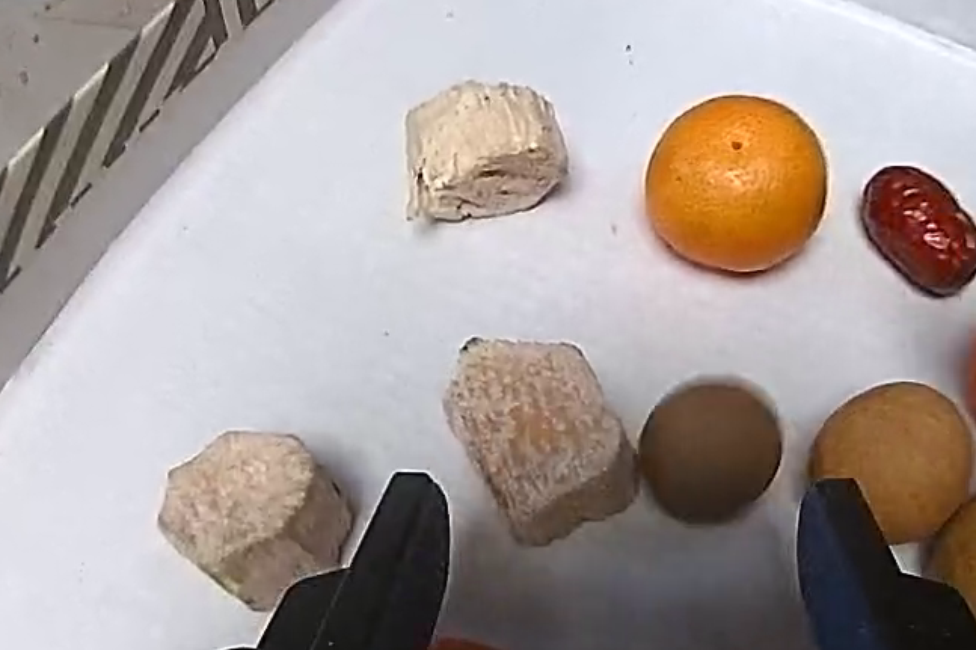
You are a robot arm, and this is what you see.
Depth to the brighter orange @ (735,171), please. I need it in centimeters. 16.2
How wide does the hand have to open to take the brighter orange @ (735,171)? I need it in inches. 1.3
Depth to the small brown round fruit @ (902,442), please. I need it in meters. 0.139
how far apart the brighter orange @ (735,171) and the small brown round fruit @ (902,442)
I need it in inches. 2.2
